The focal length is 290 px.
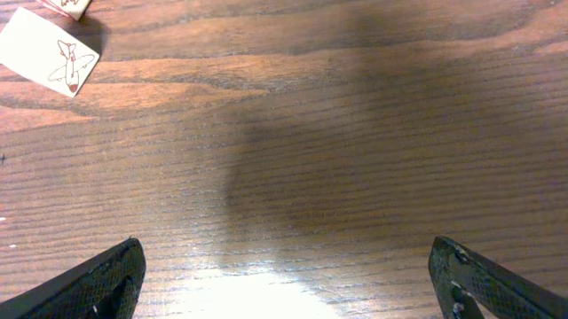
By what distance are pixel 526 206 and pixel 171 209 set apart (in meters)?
0.175

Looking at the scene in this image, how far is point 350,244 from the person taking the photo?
0.141 m

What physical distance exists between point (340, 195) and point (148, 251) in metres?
0.104

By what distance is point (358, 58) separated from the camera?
0.155 m

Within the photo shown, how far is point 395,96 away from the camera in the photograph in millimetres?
149

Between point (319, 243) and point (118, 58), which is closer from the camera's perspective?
point (319, 243)

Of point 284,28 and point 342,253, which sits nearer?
point 342,253

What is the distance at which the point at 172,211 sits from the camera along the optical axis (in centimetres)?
15.3

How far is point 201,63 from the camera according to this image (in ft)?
0.540

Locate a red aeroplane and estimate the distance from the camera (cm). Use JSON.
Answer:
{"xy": [49, 60], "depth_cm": 14.9}

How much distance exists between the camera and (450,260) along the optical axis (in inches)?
3.32

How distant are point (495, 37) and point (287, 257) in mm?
156

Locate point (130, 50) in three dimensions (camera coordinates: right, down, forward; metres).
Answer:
(-0.090, -0.064, 0.171)

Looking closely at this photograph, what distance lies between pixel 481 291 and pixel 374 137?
0.288 ft

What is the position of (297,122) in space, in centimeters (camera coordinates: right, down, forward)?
(0.9, -1.9, 15.3)

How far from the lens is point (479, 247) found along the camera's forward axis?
0.134m

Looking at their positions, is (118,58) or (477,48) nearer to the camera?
(477,48)

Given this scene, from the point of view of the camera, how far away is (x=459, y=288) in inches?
3.17
